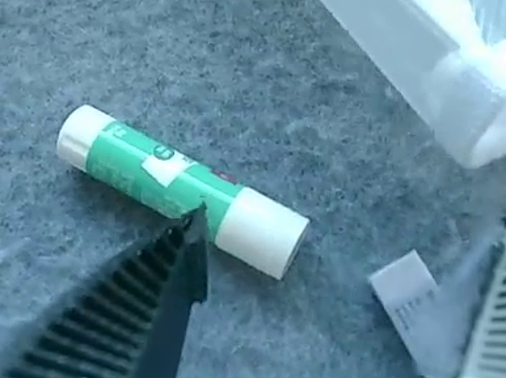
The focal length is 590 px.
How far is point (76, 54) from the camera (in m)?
0.22
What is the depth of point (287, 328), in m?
0.18
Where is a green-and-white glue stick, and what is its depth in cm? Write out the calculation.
Pixel: (181, 191)
Opposite edges: (62, 127), (295, 251)
Size in pixels = √((295 - 62)² + (251 - 127)²) = 264 px
Physical size ≈ 8.5 cm
Depth = focal length × physical size / size in pixels = 590 × 8.5 / 264 = 19.0 cm
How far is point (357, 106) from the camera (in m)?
0.20
